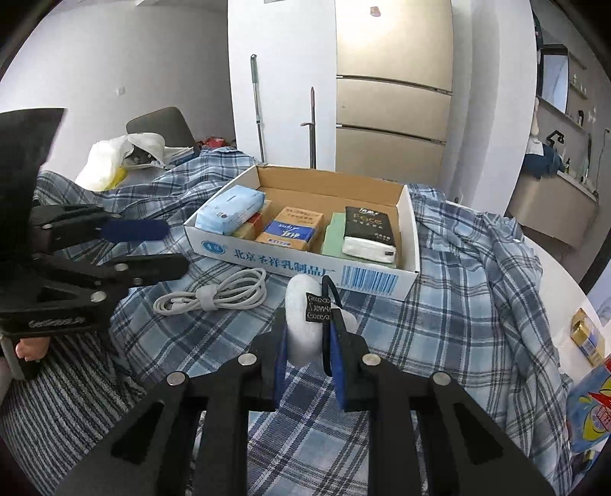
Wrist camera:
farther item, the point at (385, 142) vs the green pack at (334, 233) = The point at (385, 142).
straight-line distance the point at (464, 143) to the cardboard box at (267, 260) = 156.1 cm.
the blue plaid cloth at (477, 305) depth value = 19.1 cm.
